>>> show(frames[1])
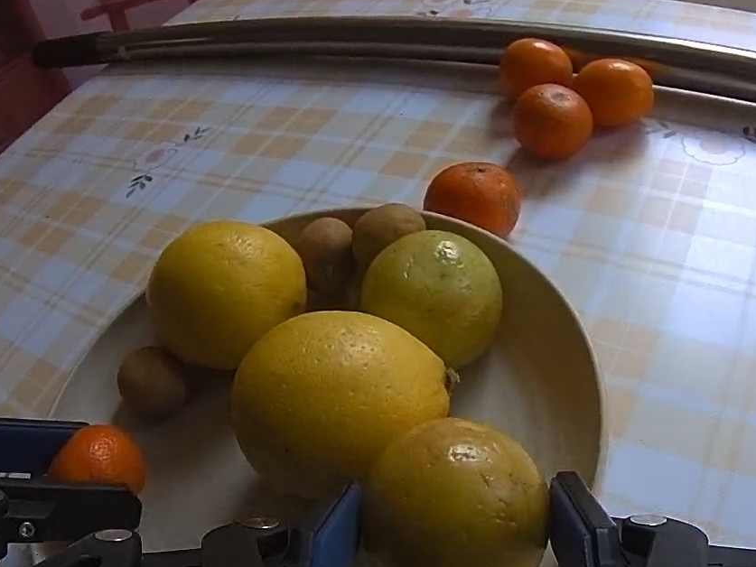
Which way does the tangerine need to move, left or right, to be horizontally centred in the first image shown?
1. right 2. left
2
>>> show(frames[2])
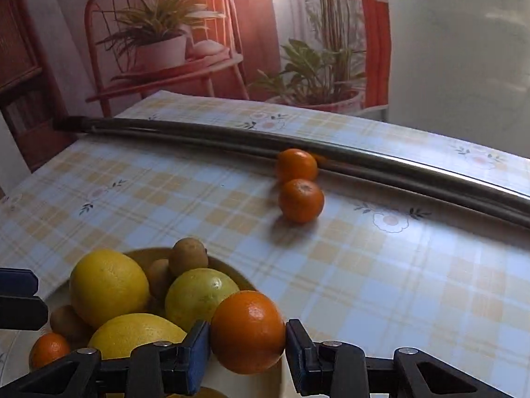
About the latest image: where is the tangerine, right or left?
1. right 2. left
2
